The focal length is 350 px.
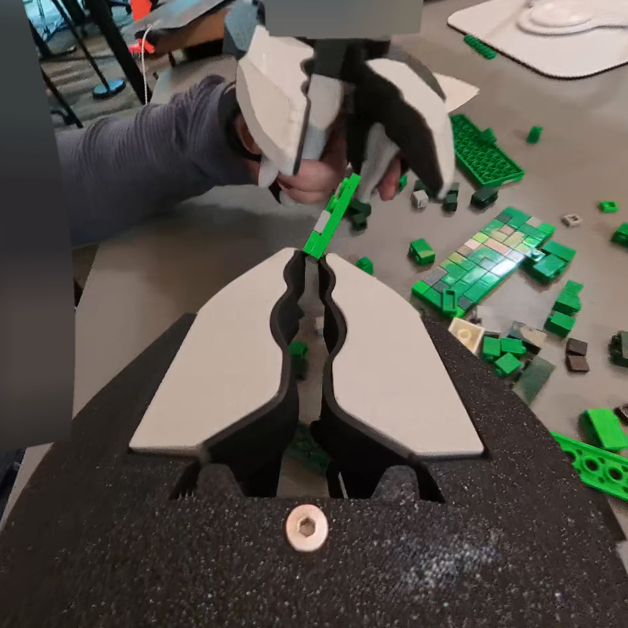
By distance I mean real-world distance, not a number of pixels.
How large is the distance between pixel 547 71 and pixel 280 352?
0.41m

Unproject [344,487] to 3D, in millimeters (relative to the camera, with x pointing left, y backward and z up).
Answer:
(-14, -171, -78)

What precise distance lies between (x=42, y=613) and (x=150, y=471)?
0.02 m

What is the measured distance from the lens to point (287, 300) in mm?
100

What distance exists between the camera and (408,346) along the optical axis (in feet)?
0.28

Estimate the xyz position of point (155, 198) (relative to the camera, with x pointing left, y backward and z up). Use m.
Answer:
(0.132, -0.285, 0.098)

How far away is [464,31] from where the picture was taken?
0.40 meters

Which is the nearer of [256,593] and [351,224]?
[256,593]

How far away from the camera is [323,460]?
176mm

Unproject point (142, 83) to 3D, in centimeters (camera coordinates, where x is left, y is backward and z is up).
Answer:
(27.7, -53.7, 37.5)

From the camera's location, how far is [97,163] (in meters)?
0.27

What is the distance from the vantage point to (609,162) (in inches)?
9.87

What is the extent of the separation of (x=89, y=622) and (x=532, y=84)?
0.44 meters

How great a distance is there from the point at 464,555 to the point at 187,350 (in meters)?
0.06

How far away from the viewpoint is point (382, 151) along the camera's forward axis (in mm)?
160

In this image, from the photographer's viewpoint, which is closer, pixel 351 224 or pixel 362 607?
pixel 362 607

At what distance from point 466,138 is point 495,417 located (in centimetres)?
28.7

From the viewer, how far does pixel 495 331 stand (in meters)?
0.19

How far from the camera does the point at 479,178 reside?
0.26m

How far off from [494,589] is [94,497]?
5.8cm
